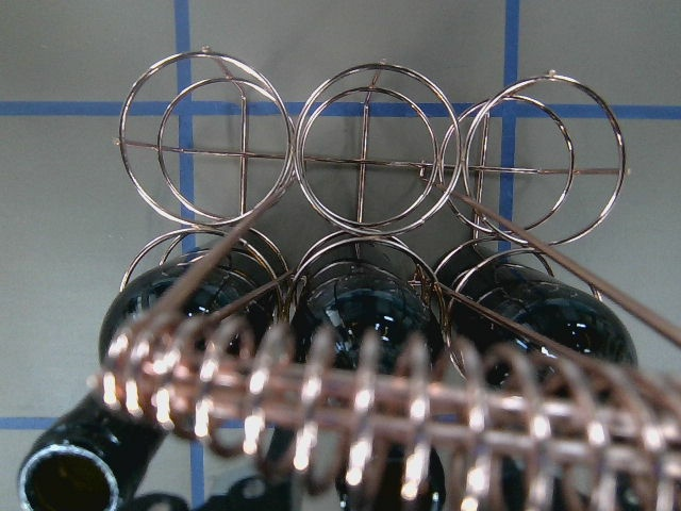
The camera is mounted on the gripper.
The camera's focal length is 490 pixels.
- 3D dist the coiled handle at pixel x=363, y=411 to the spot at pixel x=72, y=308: 0.330m.
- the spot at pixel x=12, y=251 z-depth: 0.364m.
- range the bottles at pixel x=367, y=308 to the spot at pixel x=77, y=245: 0.264m.
